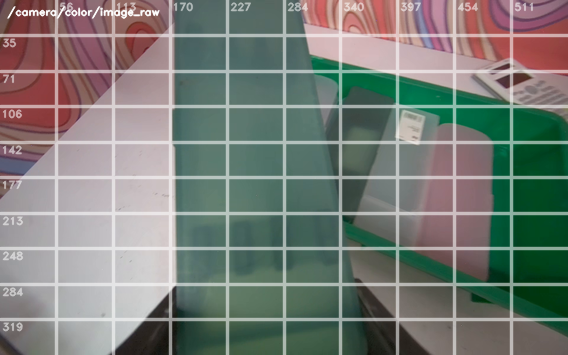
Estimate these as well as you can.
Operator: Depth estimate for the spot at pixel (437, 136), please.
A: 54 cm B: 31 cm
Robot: B
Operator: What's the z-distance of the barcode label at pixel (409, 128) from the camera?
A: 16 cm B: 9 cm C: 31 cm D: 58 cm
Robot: C
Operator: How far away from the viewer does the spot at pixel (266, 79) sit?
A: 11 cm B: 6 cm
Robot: A
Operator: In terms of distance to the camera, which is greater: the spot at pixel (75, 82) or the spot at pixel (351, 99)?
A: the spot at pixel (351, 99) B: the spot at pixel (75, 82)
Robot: B
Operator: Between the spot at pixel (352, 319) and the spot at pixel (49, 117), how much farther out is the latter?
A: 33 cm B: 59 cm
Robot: A
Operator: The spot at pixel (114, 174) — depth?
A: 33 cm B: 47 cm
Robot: A
